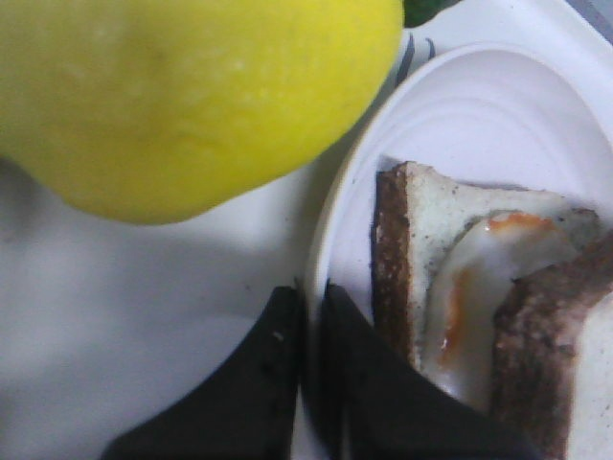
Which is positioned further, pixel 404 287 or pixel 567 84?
pixel 567 84

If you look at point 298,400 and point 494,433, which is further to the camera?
point 298,400

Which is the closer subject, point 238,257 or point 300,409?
point 300,409

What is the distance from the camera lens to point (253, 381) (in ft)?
0.25

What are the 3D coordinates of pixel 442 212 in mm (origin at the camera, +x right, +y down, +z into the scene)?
(45, 1, 156)

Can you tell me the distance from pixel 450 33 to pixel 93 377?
0.631 feet

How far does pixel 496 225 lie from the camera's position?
0.535 ft

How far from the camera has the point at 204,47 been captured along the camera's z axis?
2.64 inches

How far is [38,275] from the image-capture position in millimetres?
101

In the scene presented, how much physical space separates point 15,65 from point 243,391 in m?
0.06

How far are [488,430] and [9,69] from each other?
8.5cm

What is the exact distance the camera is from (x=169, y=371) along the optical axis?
0.12 m

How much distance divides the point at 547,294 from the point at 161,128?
0.394 ft

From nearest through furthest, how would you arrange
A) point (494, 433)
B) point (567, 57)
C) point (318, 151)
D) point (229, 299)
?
point (494, 433), point (318, 151), point (229, 299), point (567, 57)

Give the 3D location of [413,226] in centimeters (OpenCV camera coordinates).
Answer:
(3.3, 0.6, 14.8)

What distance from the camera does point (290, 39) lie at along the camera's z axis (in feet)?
0.24

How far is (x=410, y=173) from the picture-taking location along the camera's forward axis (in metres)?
0.15

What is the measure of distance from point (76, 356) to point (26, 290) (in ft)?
0.06

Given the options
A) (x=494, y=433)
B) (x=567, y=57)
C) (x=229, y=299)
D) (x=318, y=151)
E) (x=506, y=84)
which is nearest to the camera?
(x=494, y=433)

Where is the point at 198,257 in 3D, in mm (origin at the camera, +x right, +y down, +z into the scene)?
(-29, 13, 124)

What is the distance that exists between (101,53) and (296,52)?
2.8 centimetres

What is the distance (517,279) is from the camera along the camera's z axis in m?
0.15

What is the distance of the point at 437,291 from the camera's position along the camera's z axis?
14.8cm
